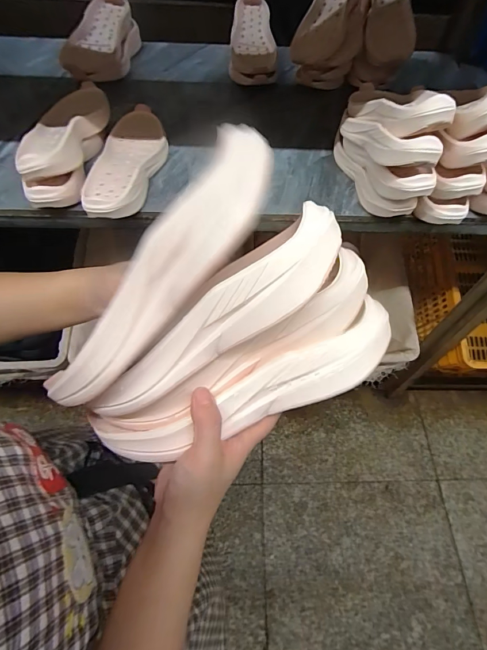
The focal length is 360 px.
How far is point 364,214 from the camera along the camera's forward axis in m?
0.60

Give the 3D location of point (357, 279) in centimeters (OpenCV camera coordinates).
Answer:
(9.4, -3.9, 28.6)

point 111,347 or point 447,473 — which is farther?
point 447,473

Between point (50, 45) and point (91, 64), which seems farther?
point (50, 45)

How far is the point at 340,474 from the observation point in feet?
4.23

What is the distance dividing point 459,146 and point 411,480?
116.5 cm

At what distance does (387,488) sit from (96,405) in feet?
4.07

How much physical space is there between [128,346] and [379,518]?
4.150 ft

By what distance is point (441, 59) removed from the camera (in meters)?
0.88

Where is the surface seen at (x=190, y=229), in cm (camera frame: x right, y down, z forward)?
(-3.4, -6.4, 23.4)

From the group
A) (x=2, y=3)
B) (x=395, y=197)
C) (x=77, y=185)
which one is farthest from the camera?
(x=2, y=3)

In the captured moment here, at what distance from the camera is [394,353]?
98.2 cm

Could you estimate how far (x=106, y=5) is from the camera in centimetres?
83.9

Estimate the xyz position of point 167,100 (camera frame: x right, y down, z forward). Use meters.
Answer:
(-0.182, -0.549, 0.841)

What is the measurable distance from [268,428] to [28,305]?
271 mm

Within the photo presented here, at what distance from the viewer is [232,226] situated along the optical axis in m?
0.23

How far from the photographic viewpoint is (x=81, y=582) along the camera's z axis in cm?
29.4

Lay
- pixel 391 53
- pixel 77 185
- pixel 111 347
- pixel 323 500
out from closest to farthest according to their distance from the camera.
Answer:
pixel 111 347
pixel 77 185
pixel 391 53
pixel 323 500

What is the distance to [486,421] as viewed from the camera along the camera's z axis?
4.552ft

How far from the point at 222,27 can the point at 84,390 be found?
1710mm

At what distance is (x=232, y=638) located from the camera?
1.10 meters

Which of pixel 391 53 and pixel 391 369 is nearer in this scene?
pixel 391 53

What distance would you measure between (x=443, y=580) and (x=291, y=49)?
1552 millimetres
